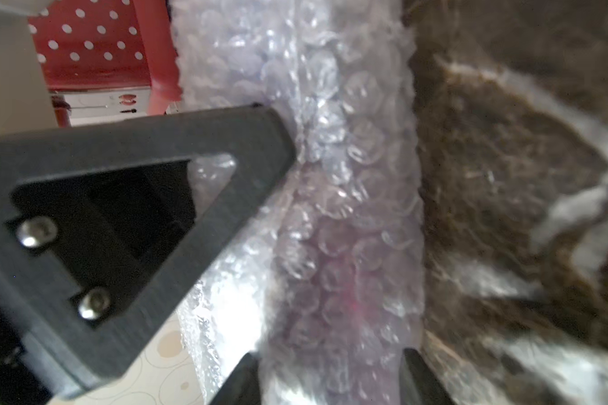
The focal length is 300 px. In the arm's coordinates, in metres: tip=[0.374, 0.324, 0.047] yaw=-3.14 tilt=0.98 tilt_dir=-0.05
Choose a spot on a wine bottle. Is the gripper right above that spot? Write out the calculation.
Wine bottle: at (340, 291)
Where the gripper would land: (332, 366)
Gap right in the picture ≈ 0.002 m
Gap up in the picture ≈ 0.028 m
Picture right, in the arm's axes = (cos(yaw), sin(yaw)) = (cos(-3.14), sin(-3.14)) = (-1.000, -0.002)
Picture up, in the arm's axes = (-sin(yaw), cos(yaw)) = (0.002, -1.000)
Move = gap right × picture right + gap up × picture up = 0.002 × (-1.000, -0.002) + 0.028 × (0.002, -1.000) = (-0.002, -0.028) m
Target = tip + move = (0.374, 0.324) + (-0.002, -0.028) = (0.372, 0.296) m
Distance to move = √((-0.002)² + (-0.028)²) = 0.028 m
Lined up (within 0.02 m)? 0.028 ≥ 0.02, so no
